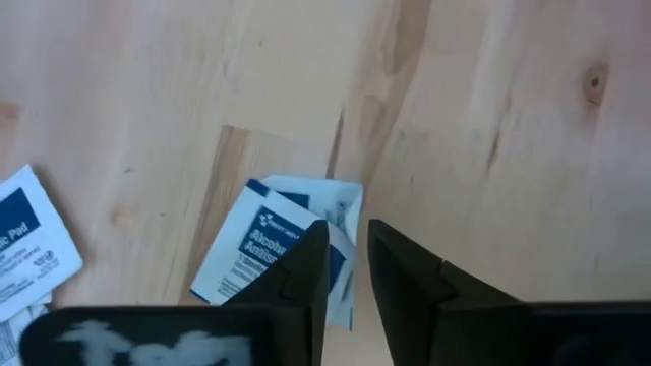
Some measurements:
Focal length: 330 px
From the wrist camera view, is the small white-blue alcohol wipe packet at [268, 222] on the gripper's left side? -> yes
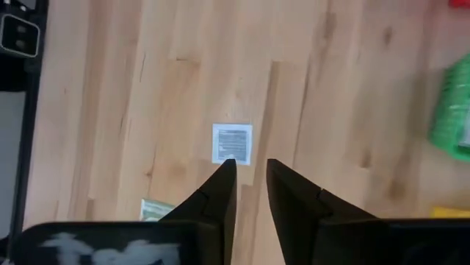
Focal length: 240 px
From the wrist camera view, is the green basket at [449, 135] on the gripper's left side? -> no
